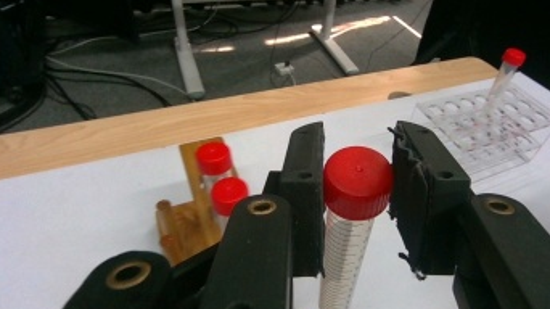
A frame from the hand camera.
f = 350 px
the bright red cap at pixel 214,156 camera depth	8 in
